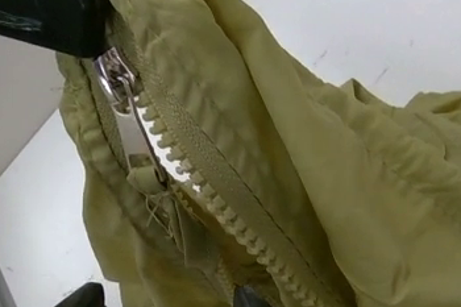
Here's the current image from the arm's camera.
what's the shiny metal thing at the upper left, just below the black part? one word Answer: Slider
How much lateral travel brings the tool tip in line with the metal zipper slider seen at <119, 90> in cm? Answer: 0.9 centimetres to the left
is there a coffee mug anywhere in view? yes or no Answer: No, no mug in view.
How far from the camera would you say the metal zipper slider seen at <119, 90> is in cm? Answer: 11.4 centimetres
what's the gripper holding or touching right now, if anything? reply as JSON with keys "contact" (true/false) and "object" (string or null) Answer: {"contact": true, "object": "olive-green fabric item"}
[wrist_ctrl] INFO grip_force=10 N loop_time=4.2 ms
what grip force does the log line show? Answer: 10 N
